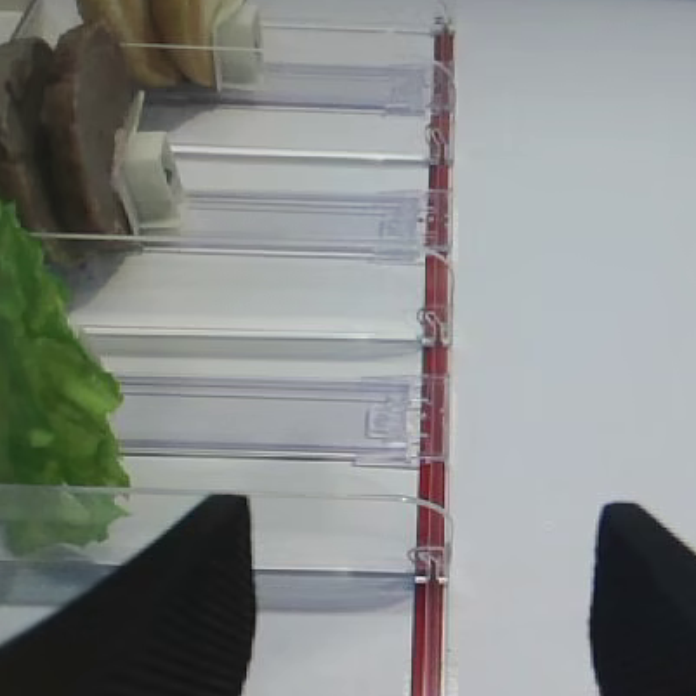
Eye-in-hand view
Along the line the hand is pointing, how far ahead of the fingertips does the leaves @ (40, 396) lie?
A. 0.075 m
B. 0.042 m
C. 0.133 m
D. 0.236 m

C. 0.133 m

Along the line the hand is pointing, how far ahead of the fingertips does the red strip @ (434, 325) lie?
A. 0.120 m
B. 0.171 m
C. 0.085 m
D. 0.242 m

D. 0.242 m

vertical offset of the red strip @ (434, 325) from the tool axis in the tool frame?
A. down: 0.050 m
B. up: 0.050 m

A. down: 0.050 m

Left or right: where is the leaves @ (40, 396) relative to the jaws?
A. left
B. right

A. left

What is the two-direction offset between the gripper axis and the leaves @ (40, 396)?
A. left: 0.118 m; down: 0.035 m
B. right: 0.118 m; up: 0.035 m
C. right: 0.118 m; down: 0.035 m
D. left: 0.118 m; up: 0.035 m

A. left: 0.118 m; down: 0.035 m

